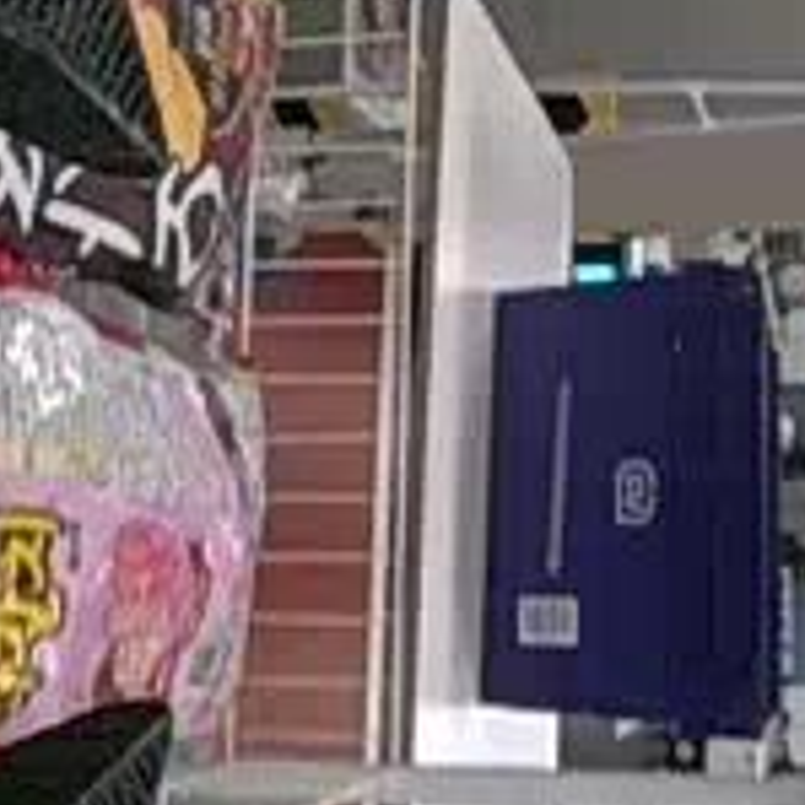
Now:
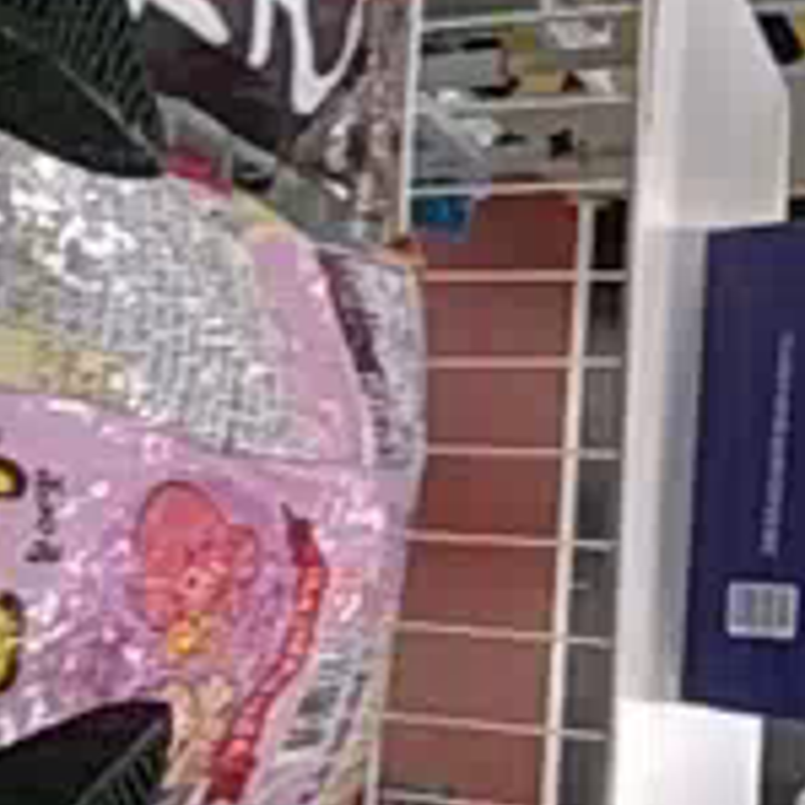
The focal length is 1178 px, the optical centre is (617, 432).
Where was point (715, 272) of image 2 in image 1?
[503, 328]
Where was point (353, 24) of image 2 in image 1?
[214, 227]
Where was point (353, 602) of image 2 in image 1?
[226, 599]
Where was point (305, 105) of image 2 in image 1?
[185, 282]
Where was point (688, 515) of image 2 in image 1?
[485, 542]
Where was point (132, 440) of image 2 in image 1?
[107, 503]
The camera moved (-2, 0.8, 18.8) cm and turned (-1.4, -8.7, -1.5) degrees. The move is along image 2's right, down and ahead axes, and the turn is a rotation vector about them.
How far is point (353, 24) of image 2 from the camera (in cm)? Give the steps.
Match in image 1: (214, 227)
Lens distortion: small
Corrected for the turn = (214, 227) rotated by (1.4, 8.7, 1.5) degrees = (410, 198)
Parallax in y = 198 − 24 = 174 px
Pixels from centre = 198 − 432 = -234 px
Depth = (focal length × move down − pixels from centre × move ahead) ÷ parallax = (1178 × 0.8 − (-234) × 18.8) ÷ 174 = (942.4 − (-4399.2)) ÷ 174 = 5341.6 ÷ 174 = 30.7 cm
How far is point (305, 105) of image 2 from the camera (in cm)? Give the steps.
Match in image 1: (185, 282)
Lens distortion: small
Corrected for the turn = (185, 282) rotated by (1.4, 8.7, 1.5) degrees = (382, 251)
Parallax in y = 251 − 105 = 146 px
Pixels from centre = 251 − 432 = -181 px
Depth = (focal length × move down − pixels from centre × move ahead) ÷ parallax = (1178 × 0.8 − (-181) × 18.8) ÷ 146 = (942.4 − (-3402.8)) ÷ 146 = 4345.2 ÷ 146 = 29.8 cm
